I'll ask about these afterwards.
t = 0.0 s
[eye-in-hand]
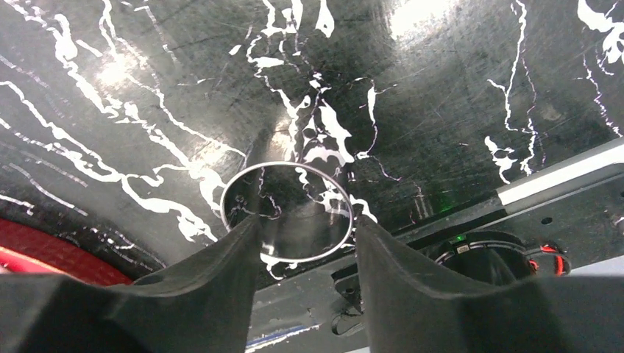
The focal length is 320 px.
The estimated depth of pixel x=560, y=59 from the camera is 14.4 cm.
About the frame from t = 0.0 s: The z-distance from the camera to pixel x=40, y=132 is 19.0 cm.
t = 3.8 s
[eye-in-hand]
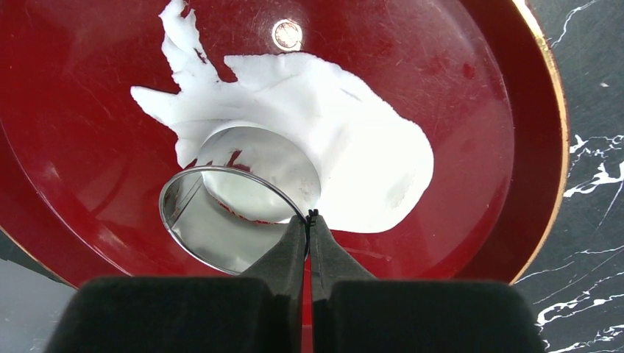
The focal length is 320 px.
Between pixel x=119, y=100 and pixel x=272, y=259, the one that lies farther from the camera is pixel x=119, y=100.
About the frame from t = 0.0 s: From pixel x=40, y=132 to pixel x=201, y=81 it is 11.2 cm.
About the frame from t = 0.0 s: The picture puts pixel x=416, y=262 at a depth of 8.9 cm.
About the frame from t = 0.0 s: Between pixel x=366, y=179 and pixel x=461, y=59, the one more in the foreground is pixel x=461, y=59.
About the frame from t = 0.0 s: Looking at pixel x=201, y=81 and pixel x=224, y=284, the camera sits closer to pixel x=224, y=284.
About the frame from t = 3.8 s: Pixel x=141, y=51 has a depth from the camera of 13.9 cm.
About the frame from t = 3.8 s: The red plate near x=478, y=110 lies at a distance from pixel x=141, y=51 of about 15.0 cm.
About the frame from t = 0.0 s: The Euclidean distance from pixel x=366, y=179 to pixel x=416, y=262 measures 10.6 cm.
